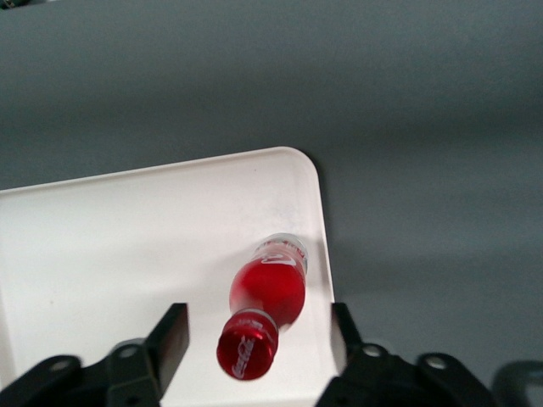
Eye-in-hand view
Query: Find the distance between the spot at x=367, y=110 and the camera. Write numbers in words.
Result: thirty-one centimetres
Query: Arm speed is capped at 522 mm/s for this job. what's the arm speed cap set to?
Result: 522 mm/s
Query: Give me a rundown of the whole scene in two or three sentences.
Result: A white tray with a rounded corner sits on a plain dark grey surface. A red bottle with a red cap and white script lettering is on the tray, with its cap toward the camera. Two black gripper jaws reach in from the bottom edge, one on either side of the bottle.
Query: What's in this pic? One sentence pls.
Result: A red Coke-style bottle on a white tray over a dark grey surface, with open black gripper jaws at the bottom of the frame.
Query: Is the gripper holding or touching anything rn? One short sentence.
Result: No, the jaws look open and aren't gripping anything.
